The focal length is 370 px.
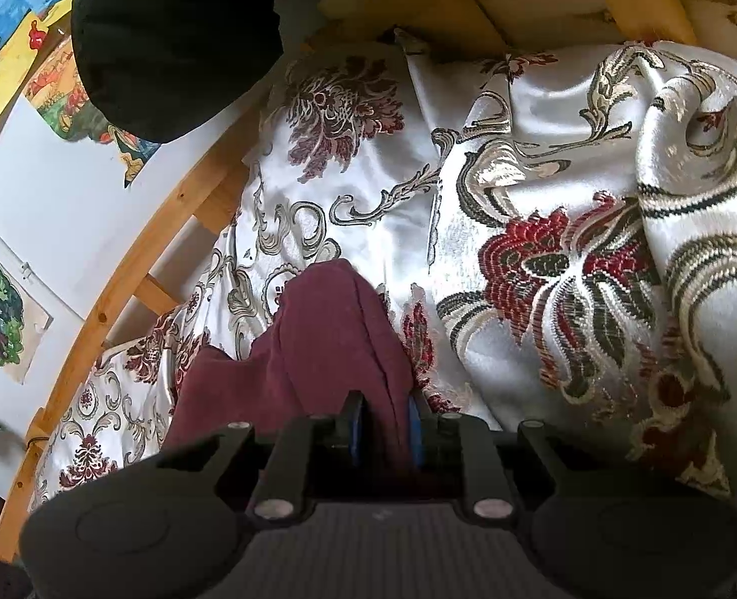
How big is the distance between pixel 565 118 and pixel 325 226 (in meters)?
0.206

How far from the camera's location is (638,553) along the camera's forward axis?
36 mm

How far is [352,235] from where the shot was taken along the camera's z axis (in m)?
0.273

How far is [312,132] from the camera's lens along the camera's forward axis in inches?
13.93

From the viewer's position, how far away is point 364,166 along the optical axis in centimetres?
29.8

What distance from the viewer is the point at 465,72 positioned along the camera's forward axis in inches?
10.21

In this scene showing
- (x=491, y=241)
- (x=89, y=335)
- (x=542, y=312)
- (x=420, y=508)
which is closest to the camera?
(x=420, y=508)

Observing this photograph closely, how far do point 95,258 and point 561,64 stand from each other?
2.536ft

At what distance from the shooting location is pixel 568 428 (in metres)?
0.076

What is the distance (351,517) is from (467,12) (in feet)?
1.197

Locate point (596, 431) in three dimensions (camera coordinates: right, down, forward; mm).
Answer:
(53, 31, 72)

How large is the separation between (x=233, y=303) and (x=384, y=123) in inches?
9.39

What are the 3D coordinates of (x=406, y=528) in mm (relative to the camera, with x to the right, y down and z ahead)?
(6, 36, 51)

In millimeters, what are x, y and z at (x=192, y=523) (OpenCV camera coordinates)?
(-30, 37, 49)

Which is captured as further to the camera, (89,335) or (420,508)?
(89,335)

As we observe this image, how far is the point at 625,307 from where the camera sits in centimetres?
6.7

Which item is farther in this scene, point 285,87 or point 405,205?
point 285,87

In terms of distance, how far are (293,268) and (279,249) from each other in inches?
1.64

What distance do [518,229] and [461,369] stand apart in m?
0.053

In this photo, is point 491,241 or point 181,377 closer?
point 491,241

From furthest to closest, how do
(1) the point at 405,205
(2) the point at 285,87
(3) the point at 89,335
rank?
(3) the point at 89,335, (2) the point at 285,87, (1) the point at 405,205

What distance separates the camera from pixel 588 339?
0.074 meters

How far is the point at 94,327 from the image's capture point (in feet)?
1.876
